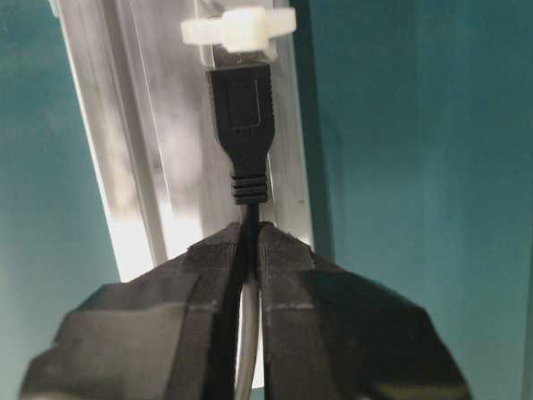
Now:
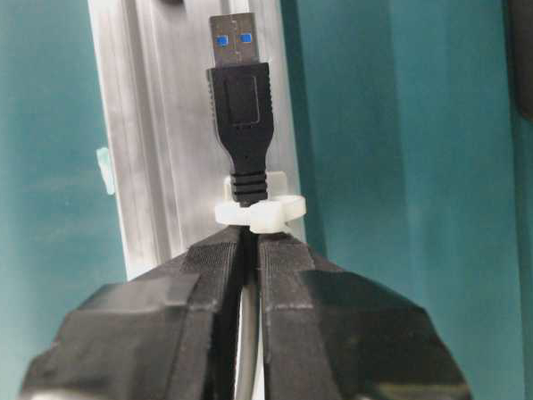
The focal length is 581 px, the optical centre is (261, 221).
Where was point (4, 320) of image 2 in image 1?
out of view
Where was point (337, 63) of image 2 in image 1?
out of view
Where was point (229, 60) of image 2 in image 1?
moved
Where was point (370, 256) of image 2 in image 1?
[367, 100]
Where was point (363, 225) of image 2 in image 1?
[360, 63]
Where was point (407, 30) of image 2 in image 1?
out of view
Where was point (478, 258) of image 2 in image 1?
[488, 101]
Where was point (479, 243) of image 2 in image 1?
[492, 83]
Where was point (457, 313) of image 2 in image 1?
[460, 164]
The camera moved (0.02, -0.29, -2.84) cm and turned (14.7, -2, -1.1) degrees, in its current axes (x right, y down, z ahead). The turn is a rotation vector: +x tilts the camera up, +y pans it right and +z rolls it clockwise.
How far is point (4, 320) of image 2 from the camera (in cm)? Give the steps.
Match in image 1: out of view, so can't triangulate
Depth ≈ 21.7 cm
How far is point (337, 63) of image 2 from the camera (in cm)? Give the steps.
Match in image 1: out of view, so can't triangulate
Depth ≈ 21.6 cm
